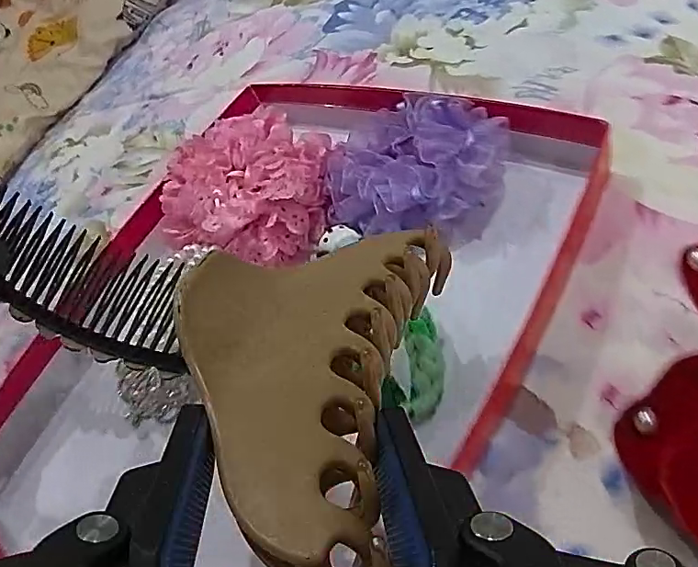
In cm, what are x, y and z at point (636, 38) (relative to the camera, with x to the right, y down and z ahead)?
(16.7, -13.7, 27.1)

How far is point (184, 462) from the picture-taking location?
0.320 ft

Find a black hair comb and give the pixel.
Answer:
(84, 287)

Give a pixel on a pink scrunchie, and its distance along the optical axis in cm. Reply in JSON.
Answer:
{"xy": [243, 187], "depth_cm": 25.6}

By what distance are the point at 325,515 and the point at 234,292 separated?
0.189 feet

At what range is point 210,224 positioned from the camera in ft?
0.832

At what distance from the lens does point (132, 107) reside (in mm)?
435

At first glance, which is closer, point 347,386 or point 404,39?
point 347,386

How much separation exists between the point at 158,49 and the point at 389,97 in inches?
12.93

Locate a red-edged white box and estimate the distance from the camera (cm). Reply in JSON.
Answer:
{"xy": [562, 277], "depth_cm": 19.8}

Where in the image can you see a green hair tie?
(425, 368)

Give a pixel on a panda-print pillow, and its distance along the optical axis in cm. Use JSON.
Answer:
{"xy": [20, 48], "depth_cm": 51.3}

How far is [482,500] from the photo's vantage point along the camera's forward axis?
17.6 cm

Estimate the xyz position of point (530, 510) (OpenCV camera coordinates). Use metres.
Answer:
(0.061, 0.073, 0.168)

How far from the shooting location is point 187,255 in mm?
262

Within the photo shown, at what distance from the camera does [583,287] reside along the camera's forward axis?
0.204 m

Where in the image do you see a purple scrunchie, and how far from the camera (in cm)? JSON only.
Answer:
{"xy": [418, 167], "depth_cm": 22.9}

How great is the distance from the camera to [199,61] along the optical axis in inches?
17.19

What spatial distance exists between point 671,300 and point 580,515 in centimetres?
8.4

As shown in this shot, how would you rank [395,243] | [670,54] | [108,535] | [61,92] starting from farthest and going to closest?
[61,92] → [670,54] → [395,243] → [108,535]

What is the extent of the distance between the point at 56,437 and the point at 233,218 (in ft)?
0.472

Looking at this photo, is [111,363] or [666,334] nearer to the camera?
[666,334]

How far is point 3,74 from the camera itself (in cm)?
49.2
